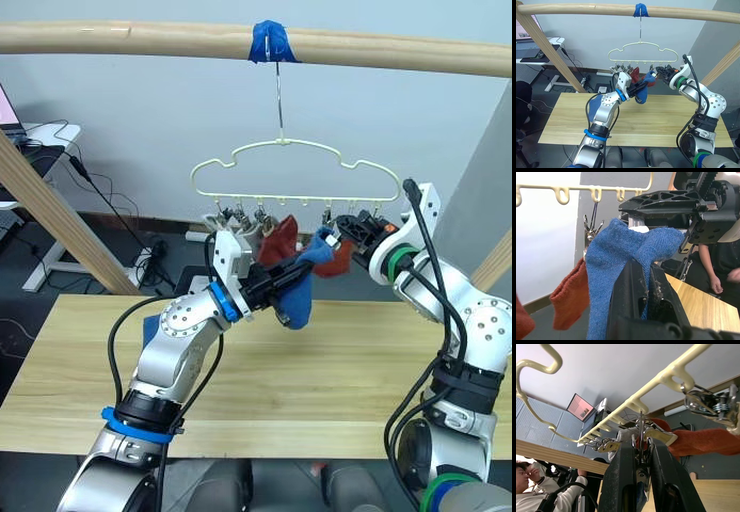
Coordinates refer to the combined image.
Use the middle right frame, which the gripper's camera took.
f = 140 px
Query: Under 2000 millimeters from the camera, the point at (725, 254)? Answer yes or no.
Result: yes
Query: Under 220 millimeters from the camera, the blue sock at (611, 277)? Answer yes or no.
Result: yes
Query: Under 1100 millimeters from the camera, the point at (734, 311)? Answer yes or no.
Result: yes
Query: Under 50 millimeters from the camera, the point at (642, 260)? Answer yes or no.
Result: no
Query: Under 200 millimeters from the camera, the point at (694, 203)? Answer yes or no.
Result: yes
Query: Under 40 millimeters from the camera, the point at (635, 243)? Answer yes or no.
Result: no
